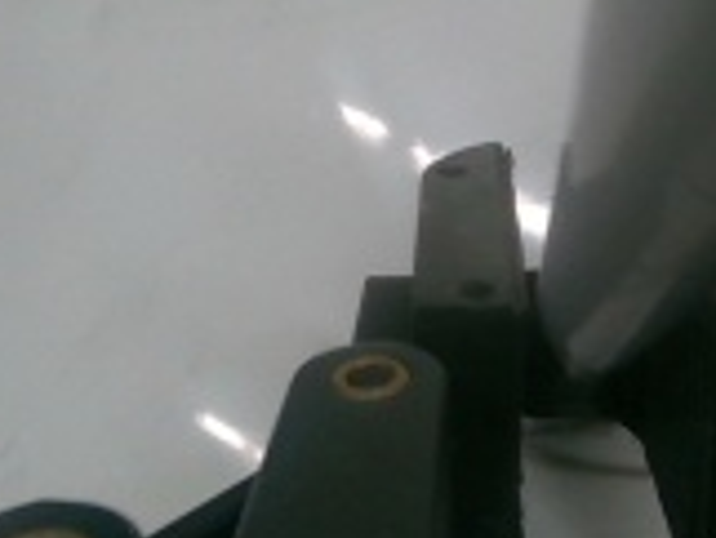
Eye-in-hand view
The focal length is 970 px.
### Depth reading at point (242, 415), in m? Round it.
0.13 m.

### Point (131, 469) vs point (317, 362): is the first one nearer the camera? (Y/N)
N.

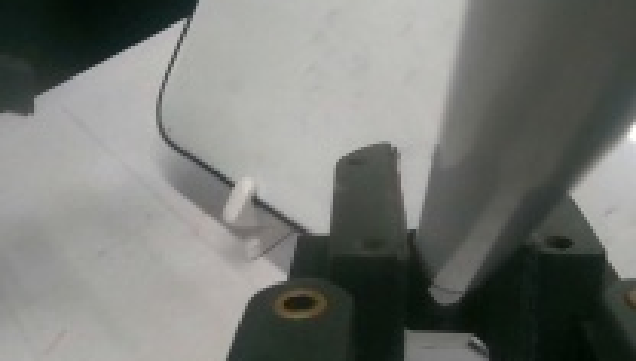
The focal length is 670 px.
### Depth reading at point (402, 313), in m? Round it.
0.08 m.

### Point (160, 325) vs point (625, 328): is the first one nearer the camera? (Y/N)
N.

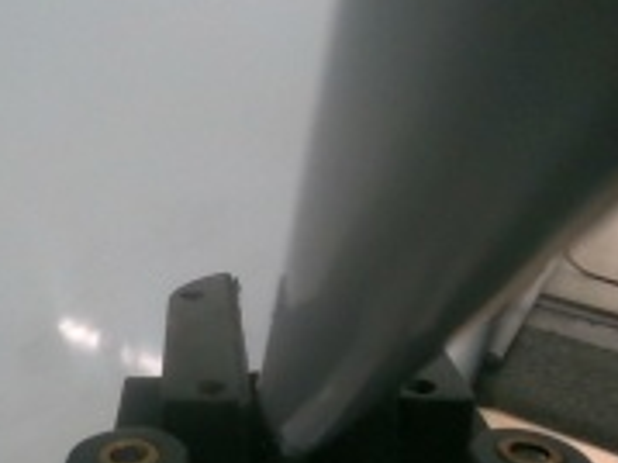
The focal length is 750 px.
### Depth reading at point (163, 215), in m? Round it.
0.14 m.

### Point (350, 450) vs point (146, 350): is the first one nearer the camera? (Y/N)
Y.

